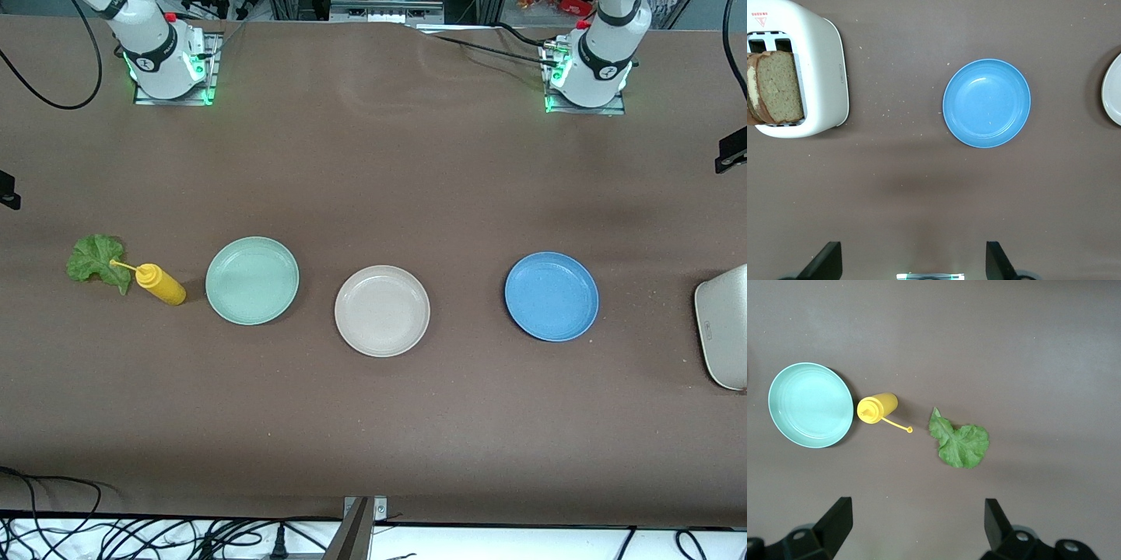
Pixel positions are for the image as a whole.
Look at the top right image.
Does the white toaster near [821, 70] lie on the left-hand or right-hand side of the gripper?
From what I can see, left.
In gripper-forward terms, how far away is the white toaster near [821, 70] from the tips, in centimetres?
27.4 centimetres ahead.
